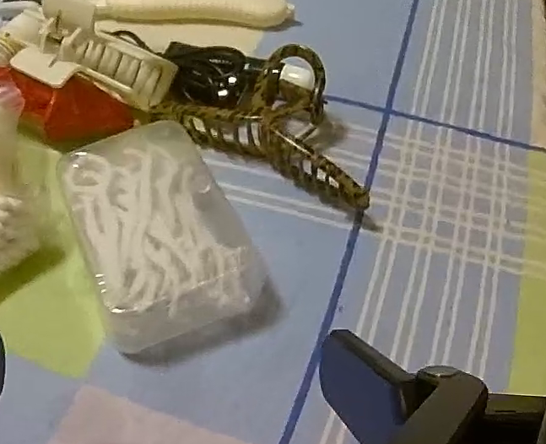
The point at (295, 12) has a depth from the camera of 13.6 inches.
The point at (269, 125) has a depth from the camera of 10.1 inches.
The point at (448, 278) has a depth from the camera of 9.3 inches.
